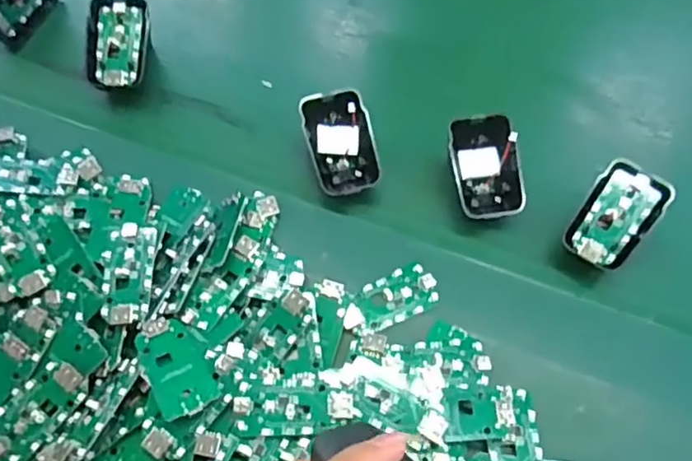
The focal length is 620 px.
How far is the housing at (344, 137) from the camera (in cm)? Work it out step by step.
Edges: (329, 93), (353, 195)
Real span ~ 7.2 cm
Span in the image = sqrt((353 - 329)**2 + (195 - 93)**2) = 105 px
Depth = focal length * real span / span in the image = 620 * 7.2 / 105 = 42.5 cm
